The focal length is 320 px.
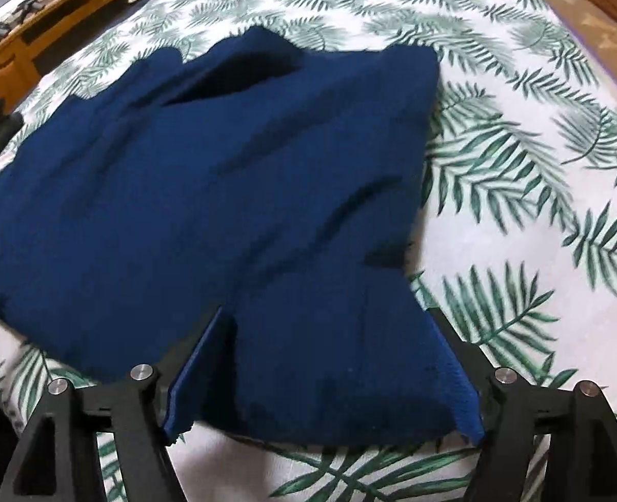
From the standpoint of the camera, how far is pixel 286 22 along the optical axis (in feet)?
1.248

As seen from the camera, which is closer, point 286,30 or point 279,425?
point 279,425

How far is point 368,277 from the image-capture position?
13.3 centimetres

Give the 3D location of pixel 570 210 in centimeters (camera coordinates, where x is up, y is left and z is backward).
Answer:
(2.3, -17.0, -15.2)

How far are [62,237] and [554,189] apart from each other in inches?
13.27

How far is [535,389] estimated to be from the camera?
2.55 inches

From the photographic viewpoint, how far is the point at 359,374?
10.7 cm

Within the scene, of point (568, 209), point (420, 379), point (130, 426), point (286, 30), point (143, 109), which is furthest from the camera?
point (286, 30)

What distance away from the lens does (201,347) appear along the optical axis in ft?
0.307

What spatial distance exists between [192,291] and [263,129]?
0.115 meters

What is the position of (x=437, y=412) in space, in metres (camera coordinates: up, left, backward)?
(-0.059, -0.045, -0.096)

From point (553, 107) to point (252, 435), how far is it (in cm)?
33.4

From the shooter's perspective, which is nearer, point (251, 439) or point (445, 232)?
point (251, 439)

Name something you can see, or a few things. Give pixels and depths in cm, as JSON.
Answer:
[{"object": "garment", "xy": [230, 194], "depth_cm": 17.1}]

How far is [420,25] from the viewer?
0.309 metres

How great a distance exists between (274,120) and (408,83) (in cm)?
11.4

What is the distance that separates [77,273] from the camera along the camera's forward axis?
0.502 ft

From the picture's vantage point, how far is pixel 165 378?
0.253ft
